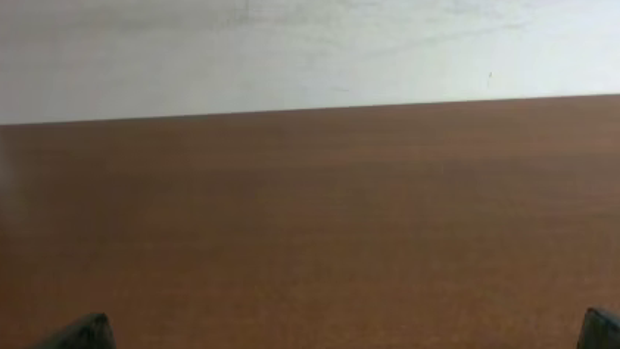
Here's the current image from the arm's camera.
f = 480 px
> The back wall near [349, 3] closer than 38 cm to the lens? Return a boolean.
False
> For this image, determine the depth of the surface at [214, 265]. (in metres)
0.39 m
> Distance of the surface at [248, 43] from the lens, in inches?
24 in
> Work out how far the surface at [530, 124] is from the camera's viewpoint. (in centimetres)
53 cm
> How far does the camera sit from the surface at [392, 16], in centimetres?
56 cm
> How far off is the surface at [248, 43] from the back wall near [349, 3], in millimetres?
135 mm
